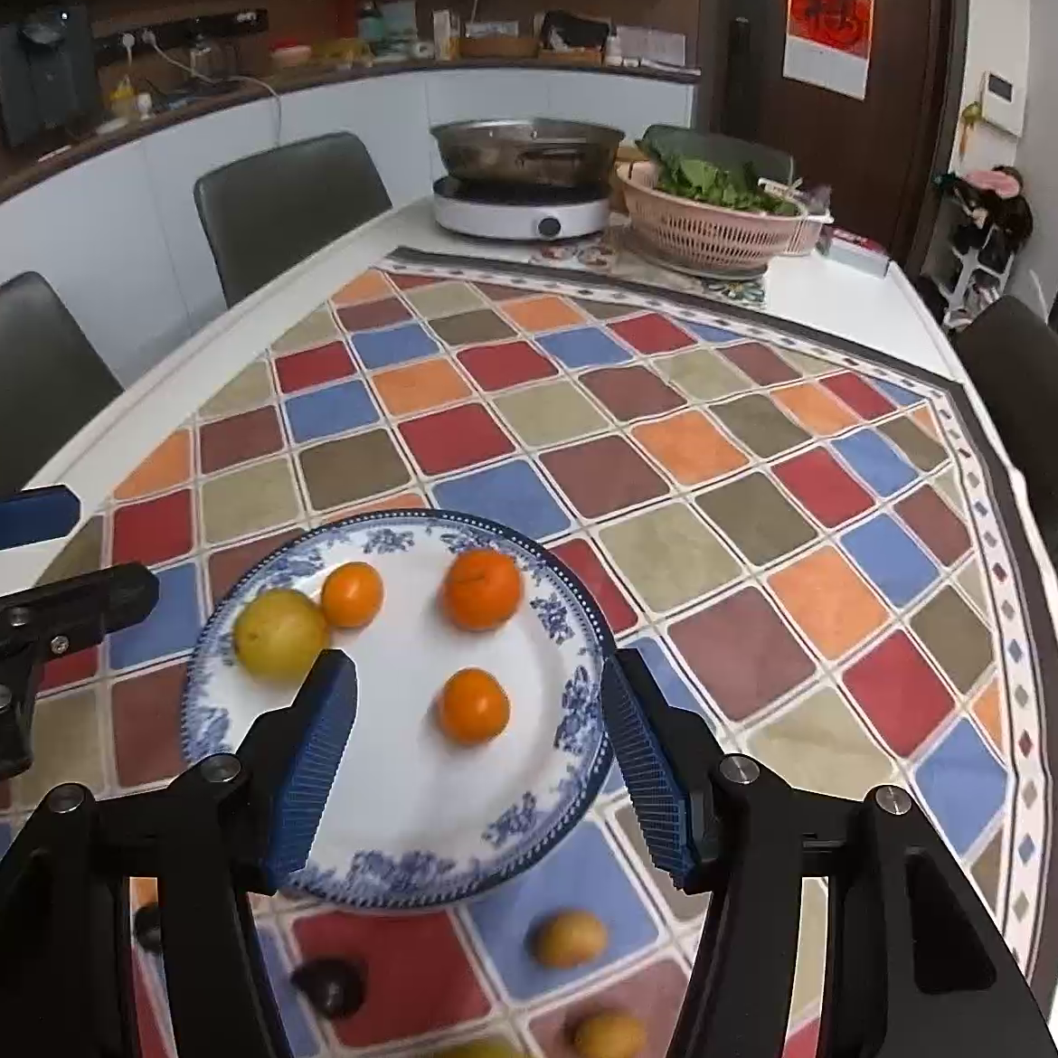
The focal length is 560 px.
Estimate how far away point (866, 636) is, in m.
0.270
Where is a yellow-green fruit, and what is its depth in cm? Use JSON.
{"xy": [281, 629], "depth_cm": 23.9}
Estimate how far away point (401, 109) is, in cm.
138.3
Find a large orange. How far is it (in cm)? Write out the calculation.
Location: (477, 592)
Edge pixels: (481, 549), (481, 630)
Span in the image = 630 - 549 = 81 px
Physical span ≈ 4.0 cm
Depth = focal length * physical span / span in the image = 560 * 4.0 / 81 = 27.7 cm
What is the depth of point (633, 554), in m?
0.320
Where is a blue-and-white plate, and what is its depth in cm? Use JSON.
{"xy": [427, 821], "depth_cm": 21.7}
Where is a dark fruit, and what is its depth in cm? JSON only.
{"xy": [342, 976], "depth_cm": 15.5}
